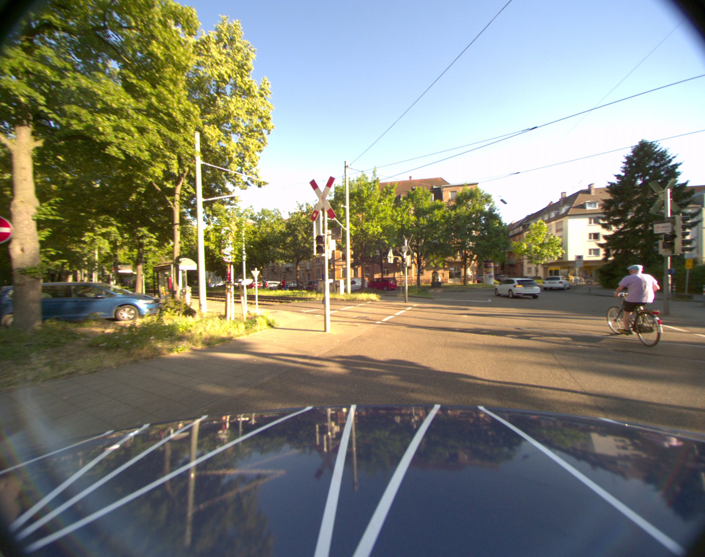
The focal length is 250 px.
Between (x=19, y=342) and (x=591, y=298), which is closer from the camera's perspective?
(x=19, y=342)

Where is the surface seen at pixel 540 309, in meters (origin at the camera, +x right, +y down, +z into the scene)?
(8.77, 1.32, 11.63)

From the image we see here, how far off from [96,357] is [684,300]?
28.2 meters

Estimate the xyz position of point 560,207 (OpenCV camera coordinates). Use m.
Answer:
(39.75, -14.22, 47.56)

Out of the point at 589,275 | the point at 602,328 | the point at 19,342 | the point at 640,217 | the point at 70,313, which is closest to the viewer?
the point at 19,342

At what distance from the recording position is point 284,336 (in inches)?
297

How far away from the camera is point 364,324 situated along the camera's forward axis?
349 inches

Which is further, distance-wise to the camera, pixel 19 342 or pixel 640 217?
pixel 640 217

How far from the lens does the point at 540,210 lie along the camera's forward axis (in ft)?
210

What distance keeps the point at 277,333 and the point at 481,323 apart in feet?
22.4

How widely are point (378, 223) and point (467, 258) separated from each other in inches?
885

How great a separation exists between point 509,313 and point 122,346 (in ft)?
41.2

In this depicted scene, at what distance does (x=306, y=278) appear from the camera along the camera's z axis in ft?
199

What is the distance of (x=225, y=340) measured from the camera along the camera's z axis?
704cm

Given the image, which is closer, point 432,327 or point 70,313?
point 432,327

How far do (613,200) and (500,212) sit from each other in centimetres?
1091

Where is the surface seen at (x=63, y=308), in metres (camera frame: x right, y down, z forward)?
(-10.22, 0.95, 8.70)

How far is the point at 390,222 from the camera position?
24546mm

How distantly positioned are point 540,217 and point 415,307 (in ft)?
193

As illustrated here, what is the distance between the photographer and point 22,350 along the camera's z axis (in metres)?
5.27

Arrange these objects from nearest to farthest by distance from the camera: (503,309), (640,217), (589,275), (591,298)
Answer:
(503,309) < (591,298) < (640,217) < (589,275)

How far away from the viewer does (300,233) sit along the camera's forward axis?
33.0 m

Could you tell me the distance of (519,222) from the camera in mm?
71814
